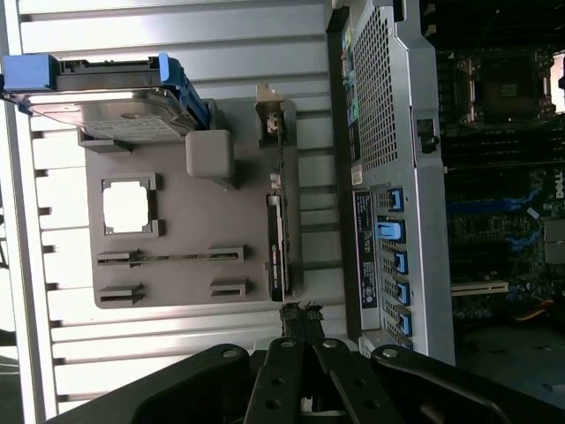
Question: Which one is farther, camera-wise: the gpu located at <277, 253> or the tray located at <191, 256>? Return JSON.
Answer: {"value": "tray"}

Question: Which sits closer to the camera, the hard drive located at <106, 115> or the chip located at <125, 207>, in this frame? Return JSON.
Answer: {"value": "hard drive"}

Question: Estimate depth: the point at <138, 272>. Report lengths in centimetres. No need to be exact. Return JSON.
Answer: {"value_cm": 36}

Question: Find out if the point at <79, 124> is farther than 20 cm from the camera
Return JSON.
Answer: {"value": true}

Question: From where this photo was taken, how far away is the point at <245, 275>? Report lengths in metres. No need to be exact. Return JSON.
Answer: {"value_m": 0.36}

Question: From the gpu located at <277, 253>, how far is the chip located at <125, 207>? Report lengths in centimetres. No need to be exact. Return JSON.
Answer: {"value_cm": 16}

